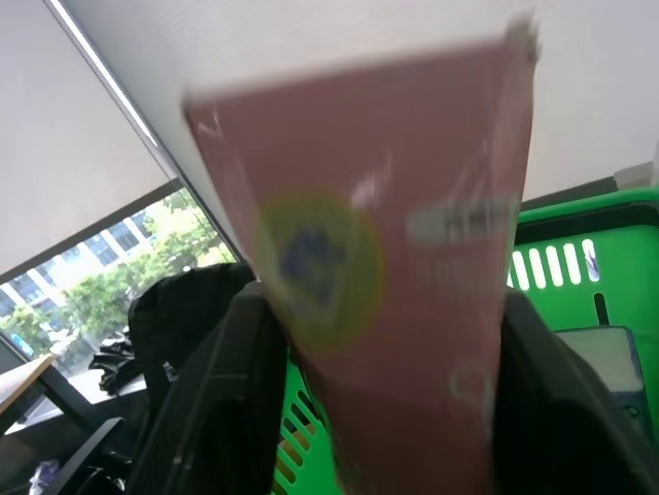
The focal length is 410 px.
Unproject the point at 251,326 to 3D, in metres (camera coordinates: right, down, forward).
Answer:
(-0.013, 0.013, 0.070)

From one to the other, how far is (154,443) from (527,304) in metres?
0.069

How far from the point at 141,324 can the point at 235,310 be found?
0.852m

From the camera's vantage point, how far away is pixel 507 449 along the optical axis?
2.59 inches

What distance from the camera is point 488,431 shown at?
67 millimetres

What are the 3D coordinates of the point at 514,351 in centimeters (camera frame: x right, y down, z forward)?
(3.0, 1.7, 6.5)

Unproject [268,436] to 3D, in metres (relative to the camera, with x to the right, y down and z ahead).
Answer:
(-0.011, 0.033, 0.072)

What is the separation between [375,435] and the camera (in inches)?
2.63

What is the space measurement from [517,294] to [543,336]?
0.012 m

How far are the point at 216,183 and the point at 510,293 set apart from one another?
58 millimetres

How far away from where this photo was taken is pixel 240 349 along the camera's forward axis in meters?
0.068

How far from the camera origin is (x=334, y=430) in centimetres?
7.2

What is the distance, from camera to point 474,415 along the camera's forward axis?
0.065 m

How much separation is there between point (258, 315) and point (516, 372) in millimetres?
44

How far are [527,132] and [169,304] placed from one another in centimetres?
86.3

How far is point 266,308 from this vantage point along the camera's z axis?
0.073m

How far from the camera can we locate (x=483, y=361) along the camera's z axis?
0.209 ft

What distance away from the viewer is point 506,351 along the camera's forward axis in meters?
0.067
